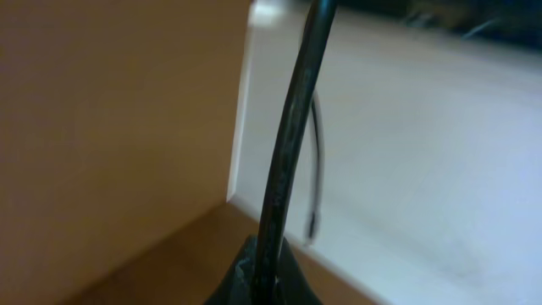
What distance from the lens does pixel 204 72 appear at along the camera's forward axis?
0.388 m

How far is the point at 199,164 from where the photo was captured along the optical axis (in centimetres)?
46.3

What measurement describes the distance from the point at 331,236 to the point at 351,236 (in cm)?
3.8

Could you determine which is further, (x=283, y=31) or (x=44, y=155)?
(x=283, y=31)

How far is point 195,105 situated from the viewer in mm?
400

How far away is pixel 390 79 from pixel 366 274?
1.027 feet

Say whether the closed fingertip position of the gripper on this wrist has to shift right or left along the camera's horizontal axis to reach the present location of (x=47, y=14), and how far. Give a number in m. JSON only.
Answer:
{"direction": "left", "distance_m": 0.181}

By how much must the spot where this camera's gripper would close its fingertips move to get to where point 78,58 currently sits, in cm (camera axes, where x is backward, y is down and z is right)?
(-15.6, -12.1, -17.7)

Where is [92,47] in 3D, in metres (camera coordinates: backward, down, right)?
(-0.256, -0.100, -0.168)

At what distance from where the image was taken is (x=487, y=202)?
0.323 m

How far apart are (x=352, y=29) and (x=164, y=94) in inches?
10.11

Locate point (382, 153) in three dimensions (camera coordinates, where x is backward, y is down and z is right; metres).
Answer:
(-0.379, 0.001, 0.153)

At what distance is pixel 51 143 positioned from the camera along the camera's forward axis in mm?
263

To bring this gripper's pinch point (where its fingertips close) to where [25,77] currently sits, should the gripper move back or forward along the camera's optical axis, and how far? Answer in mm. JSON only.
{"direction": "forward", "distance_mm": 131}

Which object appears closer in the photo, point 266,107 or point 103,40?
point 103,40

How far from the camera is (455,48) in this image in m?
0.301

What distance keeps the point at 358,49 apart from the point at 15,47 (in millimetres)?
350

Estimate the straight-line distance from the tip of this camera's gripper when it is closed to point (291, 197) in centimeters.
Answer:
40.8

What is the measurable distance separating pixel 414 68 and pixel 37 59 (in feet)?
1.252

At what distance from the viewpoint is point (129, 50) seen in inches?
11.27

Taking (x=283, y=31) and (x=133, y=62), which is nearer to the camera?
(x=133, y=62)

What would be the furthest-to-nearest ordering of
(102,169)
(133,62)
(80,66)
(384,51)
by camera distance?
1. (384,51)
2. (102,169)
3. (133,62)
4. (80,66)

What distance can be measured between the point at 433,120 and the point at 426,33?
0.333 feet

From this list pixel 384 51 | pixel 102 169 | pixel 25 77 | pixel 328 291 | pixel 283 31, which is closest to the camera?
pixel 25 77

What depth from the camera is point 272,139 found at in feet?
1.590

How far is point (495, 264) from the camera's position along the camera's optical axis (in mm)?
337

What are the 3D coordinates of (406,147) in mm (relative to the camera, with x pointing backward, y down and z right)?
(-358, -7, 177)
